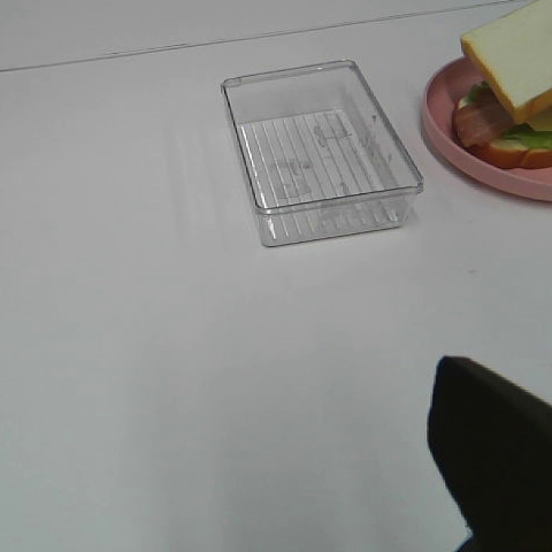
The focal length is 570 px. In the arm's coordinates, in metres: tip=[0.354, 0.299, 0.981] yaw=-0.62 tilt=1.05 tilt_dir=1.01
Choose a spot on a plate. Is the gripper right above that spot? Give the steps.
Plate: pixel (546, 184)
Spot straight below the gripper: below the image
Error right in the image ≈ 0.260 m
Error up in the image ≈ 0.281 m
Image right, in the arm's axes = (cos(yaw), sin(yaw)) = (cos(-0.62), sin(-0.62)) = (0.814, -0.581)
Image up, in the arm's axes = (-sin(yaw), cos(yaw)) = (0.581, 0.814)
Move = error right × image right + error up × image up = 0.260 × (0.814, -0.581) + 0.281 × (0.581, 0.814) = (0.375, 0.078) m
Target = tip + move = (0.354, 0.299) + (0.375, 0.078) = (0.729, 0.377) m
Distance to move = √(0.375² + 0.078²) = 0.383 m
Lined up (within 0.02 m)? 0.383 ≥ 0.02, so no
